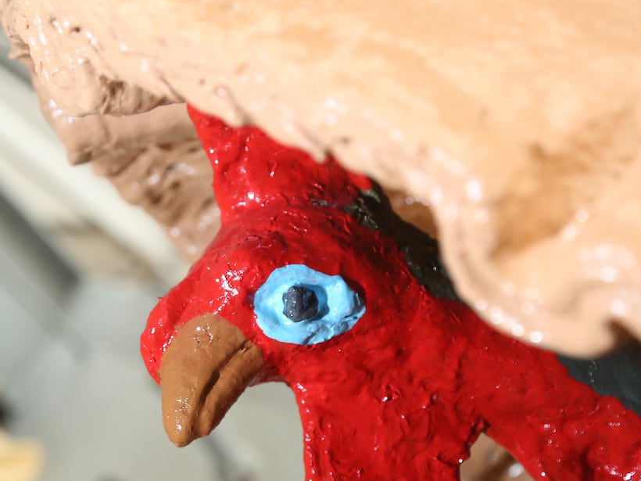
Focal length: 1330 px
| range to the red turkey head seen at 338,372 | 369 millimeters |
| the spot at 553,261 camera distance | 308 millimeters |
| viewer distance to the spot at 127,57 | 340 millimeters |
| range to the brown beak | 353 millimeters |
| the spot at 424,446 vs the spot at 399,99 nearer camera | the spot at 399,99 |
